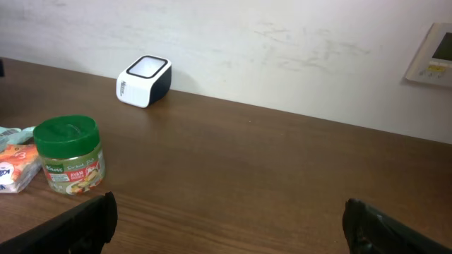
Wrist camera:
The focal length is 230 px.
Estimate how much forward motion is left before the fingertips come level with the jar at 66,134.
6.5 in

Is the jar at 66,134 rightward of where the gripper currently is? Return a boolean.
false

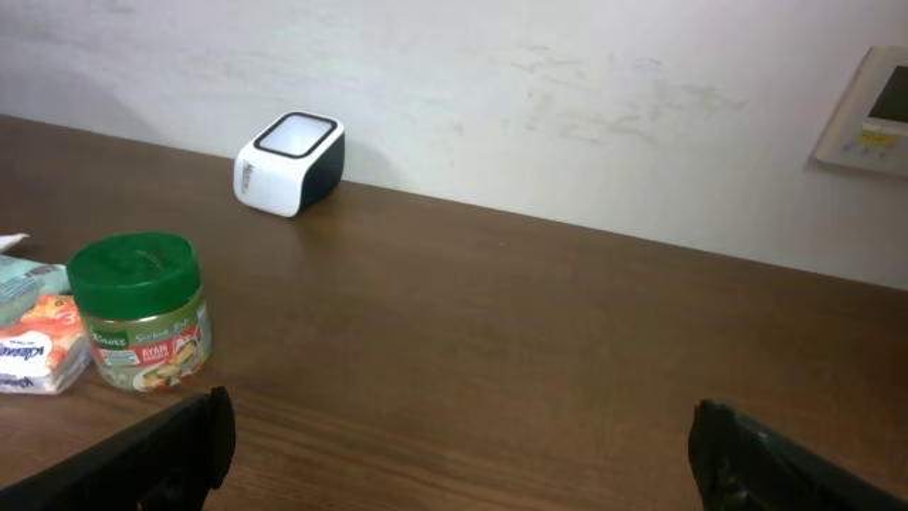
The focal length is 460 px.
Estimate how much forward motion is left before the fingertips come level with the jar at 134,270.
6.5 in

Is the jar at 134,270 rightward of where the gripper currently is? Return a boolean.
false

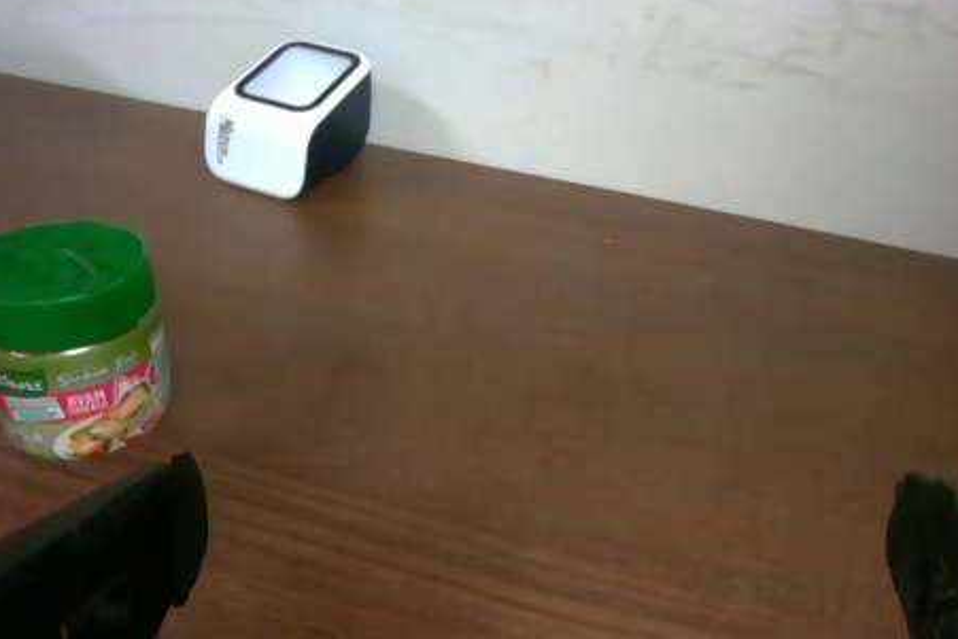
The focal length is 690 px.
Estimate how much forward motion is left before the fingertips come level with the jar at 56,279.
6.5 in

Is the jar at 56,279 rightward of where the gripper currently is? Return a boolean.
false

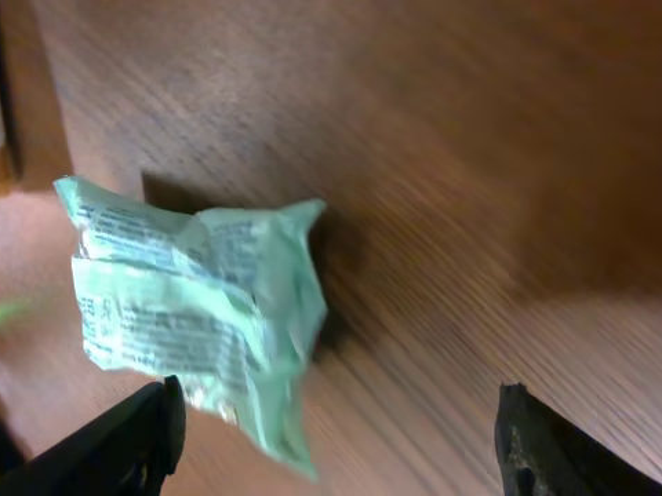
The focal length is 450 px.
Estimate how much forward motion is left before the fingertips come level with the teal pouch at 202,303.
1.7 in

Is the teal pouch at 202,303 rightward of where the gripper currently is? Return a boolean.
false

